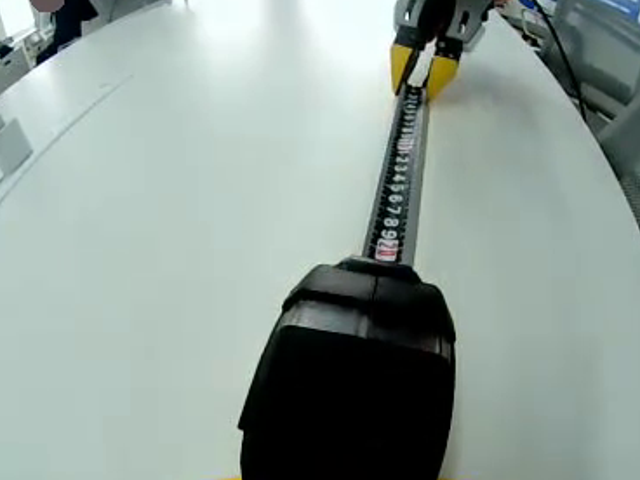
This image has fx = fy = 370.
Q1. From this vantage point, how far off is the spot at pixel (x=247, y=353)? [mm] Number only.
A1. 165

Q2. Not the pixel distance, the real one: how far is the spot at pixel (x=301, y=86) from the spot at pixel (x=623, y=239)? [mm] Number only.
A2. 324

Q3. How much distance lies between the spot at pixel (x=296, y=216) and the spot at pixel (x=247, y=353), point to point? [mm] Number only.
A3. 92

